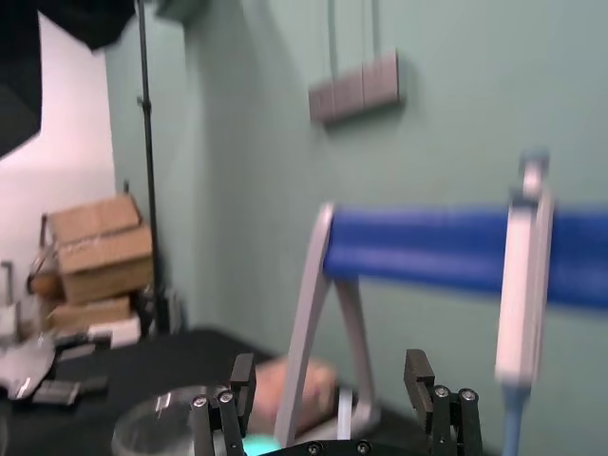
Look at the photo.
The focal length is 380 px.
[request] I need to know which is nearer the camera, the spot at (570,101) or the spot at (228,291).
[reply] The spot at (570,101)
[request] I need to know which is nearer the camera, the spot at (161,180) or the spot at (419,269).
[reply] The spot at (419,269)
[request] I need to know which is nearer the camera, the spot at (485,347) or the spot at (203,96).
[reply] The spot at (485,347)
